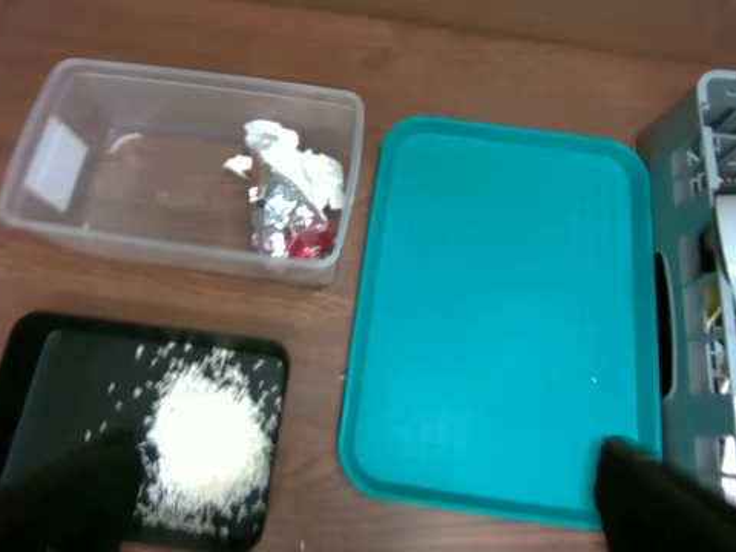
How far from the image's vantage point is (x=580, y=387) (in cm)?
49.5

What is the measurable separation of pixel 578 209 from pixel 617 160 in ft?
0.270

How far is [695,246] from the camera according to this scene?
1.549 ft

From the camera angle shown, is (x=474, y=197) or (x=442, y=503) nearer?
(x=442, y=503)

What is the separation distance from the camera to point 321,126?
1.735 ft

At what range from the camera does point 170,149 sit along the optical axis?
578 mm

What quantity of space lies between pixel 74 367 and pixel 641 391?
1.863 ft

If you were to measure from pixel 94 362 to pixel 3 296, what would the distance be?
12.9 cm

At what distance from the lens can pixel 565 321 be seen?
516 millimetres

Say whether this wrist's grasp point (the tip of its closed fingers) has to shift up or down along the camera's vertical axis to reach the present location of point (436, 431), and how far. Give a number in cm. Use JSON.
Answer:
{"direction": "down", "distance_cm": 11.7}

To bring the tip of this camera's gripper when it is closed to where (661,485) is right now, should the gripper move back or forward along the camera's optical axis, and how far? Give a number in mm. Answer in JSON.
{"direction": "back", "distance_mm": 21}

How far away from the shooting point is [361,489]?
454 millimetres

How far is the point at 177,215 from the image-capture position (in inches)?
21.74

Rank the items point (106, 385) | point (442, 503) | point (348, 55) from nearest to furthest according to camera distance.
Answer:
point (442, 503)
point (106, 385)
point (348, 55)

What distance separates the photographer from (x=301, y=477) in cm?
47.0

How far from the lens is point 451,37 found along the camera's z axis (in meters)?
0.635

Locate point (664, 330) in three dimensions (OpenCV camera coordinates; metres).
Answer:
(0.300, 0.055, 0.498)

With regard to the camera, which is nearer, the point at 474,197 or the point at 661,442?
the point at 661,442

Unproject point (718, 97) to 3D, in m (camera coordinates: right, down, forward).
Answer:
(0.369, -0.188, 0.517)

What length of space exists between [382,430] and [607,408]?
22.4 cm

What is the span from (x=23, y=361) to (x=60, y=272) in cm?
10.0

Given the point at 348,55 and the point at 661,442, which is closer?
the point at 661,442

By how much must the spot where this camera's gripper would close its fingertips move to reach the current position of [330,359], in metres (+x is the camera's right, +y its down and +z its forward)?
(-0.037, 0.051, 0.410)

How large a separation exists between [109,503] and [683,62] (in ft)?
2.530

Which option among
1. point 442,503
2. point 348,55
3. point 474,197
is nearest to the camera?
point 442,503

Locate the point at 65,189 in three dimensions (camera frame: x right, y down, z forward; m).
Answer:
(-0.320, -0.092, 0.524)

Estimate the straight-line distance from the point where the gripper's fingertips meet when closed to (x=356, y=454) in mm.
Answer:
403
